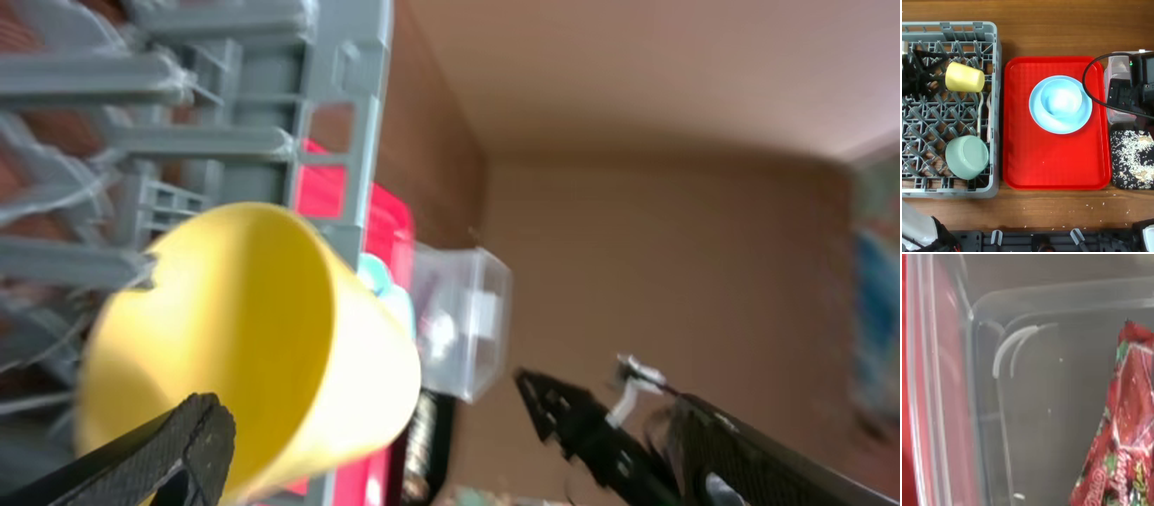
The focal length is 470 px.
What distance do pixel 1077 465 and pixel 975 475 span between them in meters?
0.06

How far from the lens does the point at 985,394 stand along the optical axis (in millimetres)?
268

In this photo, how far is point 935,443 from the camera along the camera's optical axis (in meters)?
0.17

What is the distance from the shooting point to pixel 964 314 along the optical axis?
0.862 feet

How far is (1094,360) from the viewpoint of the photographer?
27.4 cm

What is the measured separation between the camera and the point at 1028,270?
249mm

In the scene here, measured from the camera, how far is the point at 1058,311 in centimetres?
28.1

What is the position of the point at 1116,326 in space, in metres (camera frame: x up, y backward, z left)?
(0.032, -0.279, -0.054)

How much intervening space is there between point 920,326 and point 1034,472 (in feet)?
0.37

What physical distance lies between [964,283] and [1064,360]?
0.227 ft

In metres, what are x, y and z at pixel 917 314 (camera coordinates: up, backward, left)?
(0.023, -0.179, 0.039)

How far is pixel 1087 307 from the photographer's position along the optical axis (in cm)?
28.2

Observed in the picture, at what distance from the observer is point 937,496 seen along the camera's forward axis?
0.527 feet

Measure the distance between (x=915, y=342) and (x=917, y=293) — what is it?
0.02m

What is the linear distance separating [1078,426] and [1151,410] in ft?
0.14

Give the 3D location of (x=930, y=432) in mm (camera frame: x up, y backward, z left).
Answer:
(-18, -166, 33)

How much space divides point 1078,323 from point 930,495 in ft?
0.51

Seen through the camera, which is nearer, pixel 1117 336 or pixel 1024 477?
pixel 1024 477

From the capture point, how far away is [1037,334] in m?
0.28
